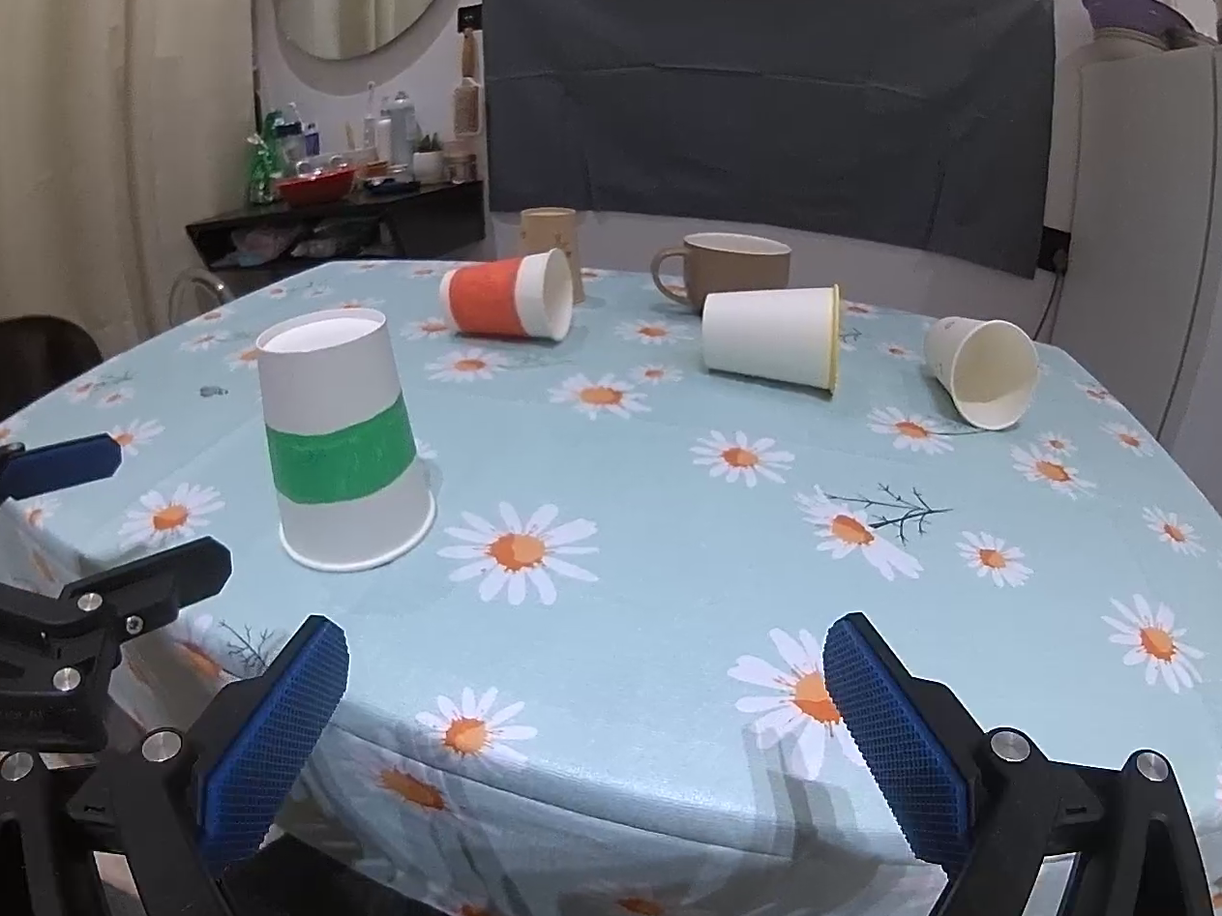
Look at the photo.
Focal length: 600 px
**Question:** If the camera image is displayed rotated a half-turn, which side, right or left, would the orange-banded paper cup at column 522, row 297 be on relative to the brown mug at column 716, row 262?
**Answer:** right

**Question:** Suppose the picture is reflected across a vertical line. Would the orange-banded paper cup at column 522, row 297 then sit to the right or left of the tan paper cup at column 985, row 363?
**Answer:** right

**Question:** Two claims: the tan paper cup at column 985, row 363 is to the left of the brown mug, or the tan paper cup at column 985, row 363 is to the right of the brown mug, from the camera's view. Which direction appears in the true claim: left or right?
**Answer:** right

